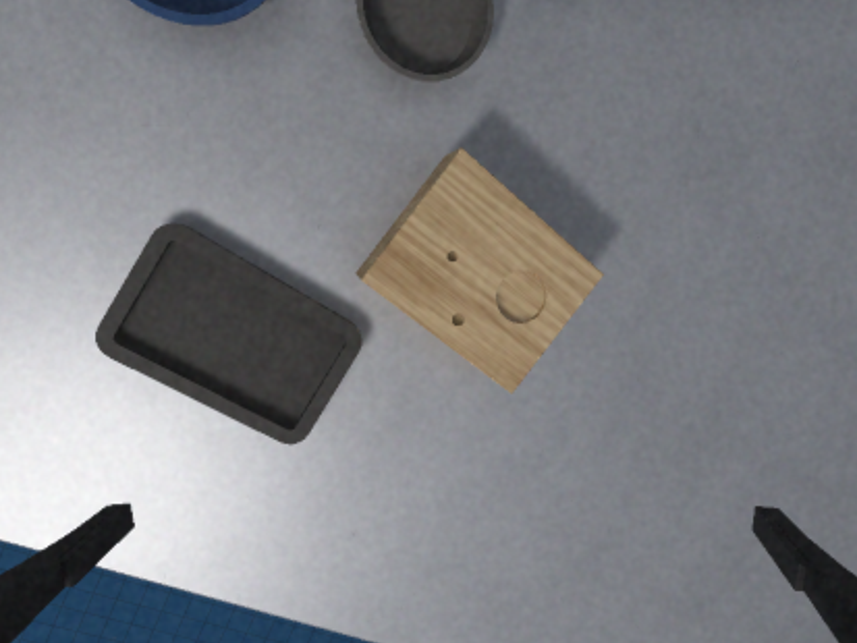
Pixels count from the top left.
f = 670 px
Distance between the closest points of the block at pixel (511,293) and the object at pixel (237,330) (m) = 0.02 m
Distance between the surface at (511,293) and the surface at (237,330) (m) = 0.14 m
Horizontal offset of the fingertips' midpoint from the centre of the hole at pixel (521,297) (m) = 0.08 m
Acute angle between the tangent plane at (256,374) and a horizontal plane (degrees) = 0 deg
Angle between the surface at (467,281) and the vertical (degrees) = 90 deg
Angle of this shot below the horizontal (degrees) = 78 deg
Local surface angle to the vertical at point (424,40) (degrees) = 90 deg
